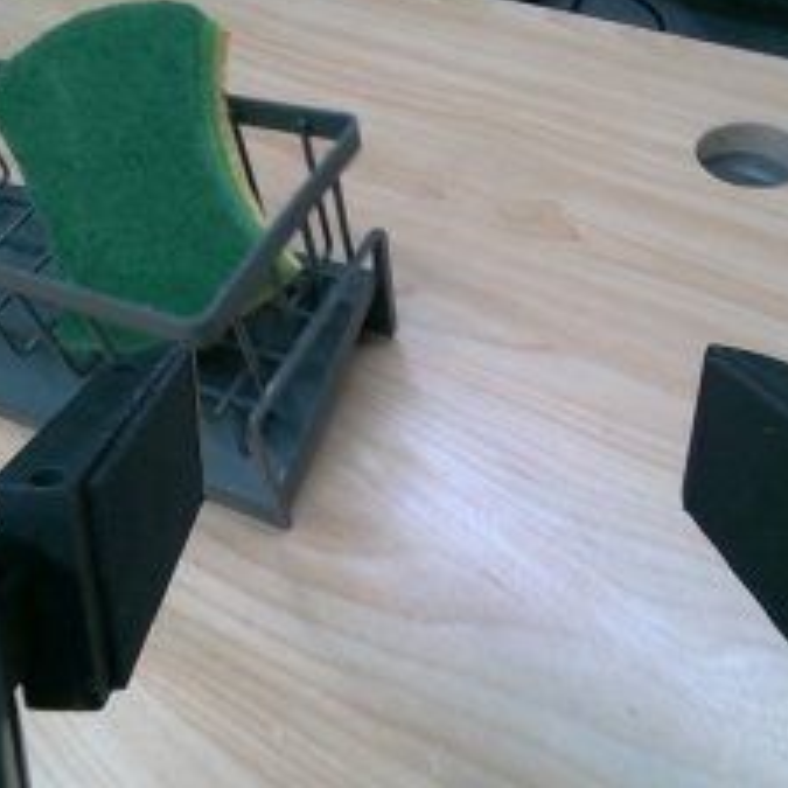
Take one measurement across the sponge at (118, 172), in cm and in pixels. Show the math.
Actual size ≈ 6.4 cm
Opposite edges: (36, 210), (224, 125)
Size in the image = √((224 − 36)² + (210 − 125)²) = 206 px
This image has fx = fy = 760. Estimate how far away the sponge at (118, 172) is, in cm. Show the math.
Depth = focal length × actual size ÷ size in the image = 760 × 6.4 ÷ 206 = 23.6 cm
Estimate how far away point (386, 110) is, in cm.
41.0
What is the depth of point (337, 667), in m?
0.232
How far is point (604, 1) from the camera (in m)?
1.668
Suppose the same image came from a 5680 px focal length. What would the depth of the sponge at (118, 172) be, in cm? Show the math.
Depth = focal length × actual size ÷ size in the image = 5680 × 6.4 ÷ 206 = 176.5 cm
